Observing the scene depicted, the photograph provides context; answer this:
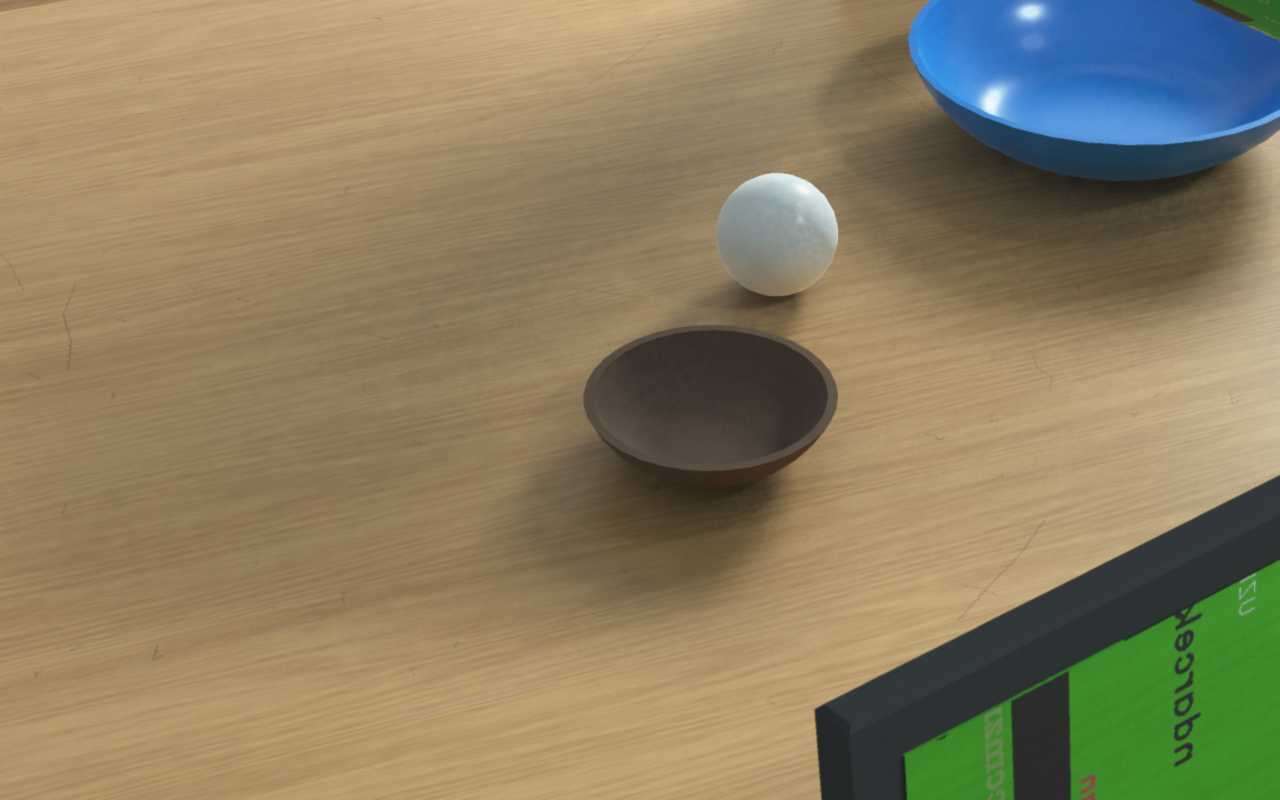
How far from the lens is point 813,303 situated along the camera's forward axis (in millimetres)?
818

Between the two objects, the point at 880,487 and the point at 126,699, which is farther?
the point at 880,487

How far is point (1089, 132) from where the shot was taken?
89.7cm

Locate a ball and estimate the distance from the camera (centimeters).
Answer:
[776, 234], 79.5 centimeters

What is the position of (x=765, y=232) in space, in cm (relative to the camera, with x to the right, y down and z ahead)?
(4.0, -5.3, 79.6)

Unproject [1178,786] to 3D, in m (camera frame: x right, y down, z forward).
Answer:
(0.085, 0.061, 0.395)

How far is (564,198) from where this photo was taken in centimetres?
87.7

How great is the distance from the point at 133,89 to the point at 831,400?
350 mm

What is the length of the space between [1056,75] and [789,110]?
0.333ft

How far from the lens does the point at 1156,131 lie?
0.897 meters

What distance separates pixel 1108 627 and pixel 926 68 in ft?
1.729

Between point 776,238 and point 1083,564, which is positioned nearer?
point 1083,564

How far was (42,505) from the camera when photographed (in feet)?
2.426

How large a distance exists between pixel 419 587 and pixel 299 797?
0.284 feet

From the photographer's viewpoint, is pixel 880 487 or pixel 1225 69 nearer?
pixel 880 487

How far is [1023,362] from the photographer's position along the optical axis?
0.786 metres

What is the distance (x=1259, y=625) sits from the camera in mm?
391

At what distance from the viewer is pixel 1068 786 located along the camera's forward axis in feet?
1.242
